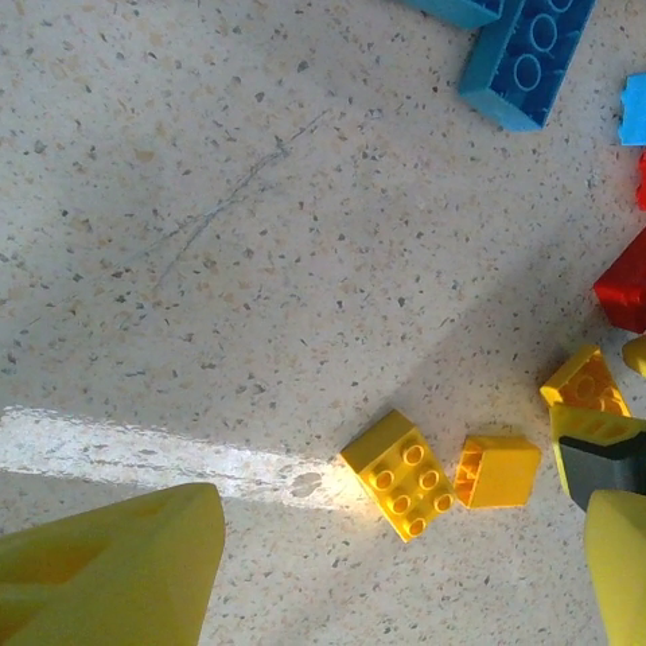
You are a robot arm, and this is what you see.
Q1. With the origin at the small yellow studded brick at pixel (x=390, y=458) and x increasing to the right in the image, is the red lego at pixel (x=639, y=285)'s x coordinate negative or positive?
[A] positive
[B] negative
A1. A

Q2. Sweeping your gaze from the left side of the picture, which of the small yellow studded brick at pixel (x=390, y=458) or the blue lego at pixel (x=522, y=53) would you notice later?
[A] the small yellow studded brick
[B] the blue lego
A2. B

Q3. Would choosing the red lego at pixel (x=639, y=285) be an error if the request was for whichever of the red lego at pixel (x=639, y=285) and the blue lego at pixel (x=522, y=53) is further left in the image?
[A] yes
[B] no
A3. A

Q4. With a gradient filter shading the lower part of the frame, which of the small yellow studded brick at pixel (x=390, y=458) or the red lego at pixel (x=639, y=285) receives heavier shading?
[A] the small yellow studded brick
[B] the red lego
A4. A

